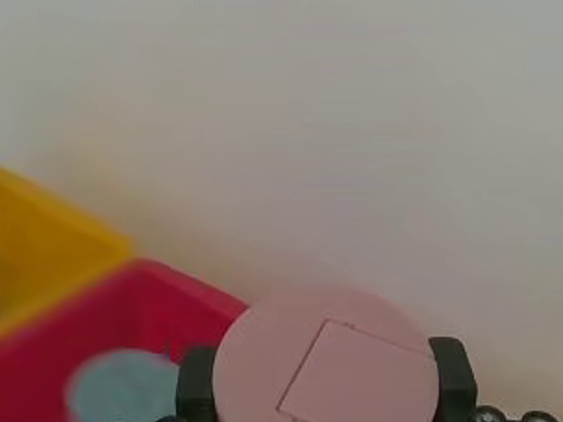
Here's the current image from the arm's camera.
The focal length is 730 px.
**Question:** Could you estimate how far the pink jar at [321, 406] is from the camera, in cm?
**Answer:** Roughly 15.2 centimeters.

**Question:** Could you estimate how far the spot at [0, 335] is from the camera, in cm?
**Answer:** Roughly 36.8 centimeters.

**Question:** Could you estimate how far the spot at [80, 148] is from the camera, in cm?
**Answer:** Roughly 54.2 centimeters.

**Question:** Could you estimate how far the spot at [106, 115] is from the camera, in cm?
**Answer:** Roughly 50.8 centimeters.

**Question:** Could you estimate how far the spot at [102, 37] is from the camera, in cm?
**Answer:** Roughly 47.9 centimeters.

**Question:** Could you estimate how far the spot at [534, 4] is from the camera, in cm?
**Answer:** Roughly 30.8 centimeters.

